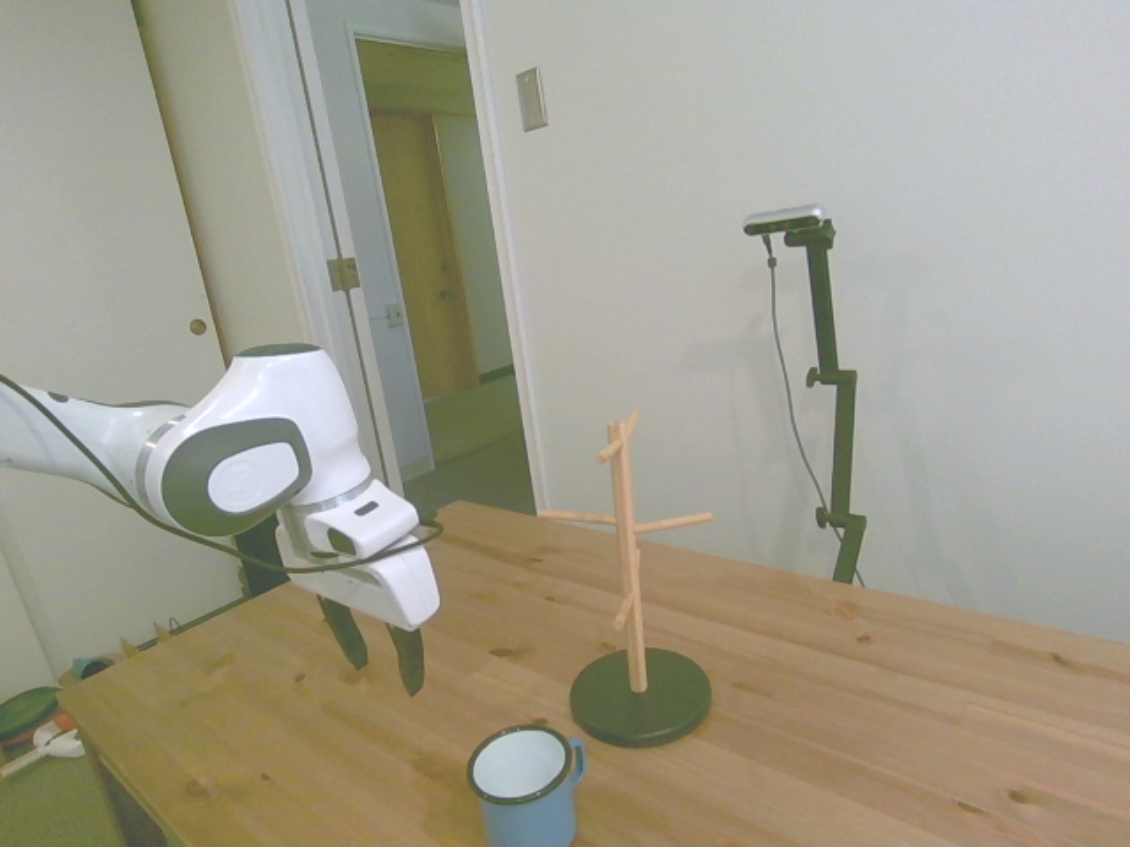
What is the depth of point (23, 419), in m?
0.51
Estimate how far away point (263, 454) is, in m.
0.53
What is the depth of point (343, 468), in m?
0.60
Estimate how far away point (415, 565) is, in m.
0.60
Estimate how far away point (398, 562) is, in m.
0.59
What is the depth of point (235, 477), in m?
0.52
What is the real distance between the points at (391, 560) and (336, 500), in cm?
7.1
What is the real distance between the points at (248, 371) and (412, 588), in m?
0.22
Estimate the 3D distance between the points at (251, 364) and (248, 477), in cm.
9.5
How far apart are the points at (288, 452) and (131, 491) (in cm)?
12.6
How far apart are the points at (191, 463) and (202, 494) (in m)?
0.02
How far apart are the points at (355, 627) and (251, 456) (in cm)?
27.2
